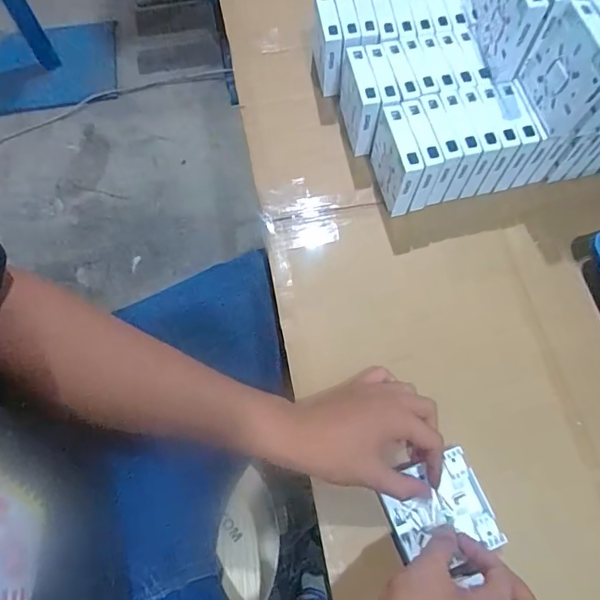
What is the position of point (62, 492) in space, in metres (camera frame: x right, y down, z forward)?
(-0.162, 0.131, 0.316)

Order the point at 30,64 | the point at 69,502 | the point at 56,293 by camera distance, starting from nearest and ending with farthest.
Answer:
the point at 69,502
the point at 56,293
the point at 30,64

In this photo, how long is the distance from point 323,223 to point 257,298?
0.118m

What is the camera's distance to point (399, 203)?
522mm

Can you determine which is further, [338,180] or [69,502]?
[338,180]

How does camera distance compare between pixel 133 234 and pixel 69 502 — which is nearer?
pixel 69 502

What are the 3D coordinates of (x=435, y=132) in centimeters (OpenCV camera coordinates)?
(14.2, -17.5, 48.6)

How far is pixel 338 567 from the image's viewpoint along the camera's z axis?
1.315ft

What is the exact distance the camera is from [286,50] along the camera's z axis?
65.7cm

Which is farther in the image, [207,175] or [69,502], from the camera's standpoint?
[207,175]

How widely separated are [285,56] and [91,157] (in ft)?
3.586

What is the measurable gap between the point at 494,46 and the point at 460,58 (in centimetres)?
4.0

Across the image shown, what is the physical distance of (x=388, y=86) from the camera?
0.505 m

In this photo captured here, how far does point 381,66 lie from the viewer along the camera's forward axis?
1.706 ft

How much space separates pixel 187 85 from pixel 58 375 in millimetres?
1512

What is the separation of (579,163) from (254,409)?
0.453m

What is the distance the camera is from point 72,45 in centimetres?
162.8

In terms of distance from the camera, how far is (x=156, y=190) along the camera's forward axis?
4.768 ft

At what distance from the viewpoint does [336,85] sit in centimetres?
59.3

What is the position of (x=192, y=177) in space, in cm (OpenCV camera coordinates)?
(-33.3, -37.9, 144.3)

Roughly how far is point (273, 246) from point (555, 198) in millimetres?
335

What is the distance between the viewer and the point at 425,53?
530mm

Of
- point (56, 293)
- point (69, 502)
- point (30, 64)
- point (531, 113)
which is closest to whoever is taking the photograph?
point (69, 502)
